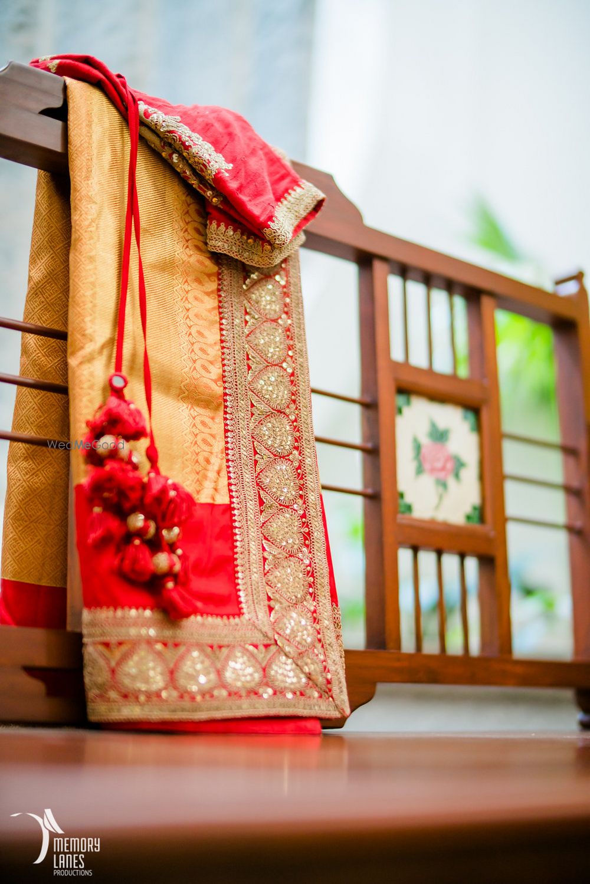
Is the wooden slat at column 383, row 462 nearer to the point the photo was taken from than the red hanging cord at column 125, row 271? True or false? false
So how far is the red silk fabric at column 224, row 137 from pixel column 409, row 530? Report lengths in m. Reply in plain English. They're about 0.360 metres apart.
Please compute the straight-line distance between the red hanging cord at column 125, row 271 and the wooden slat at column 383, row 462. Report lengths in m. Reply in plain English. Somewhere around 0.306 metres.
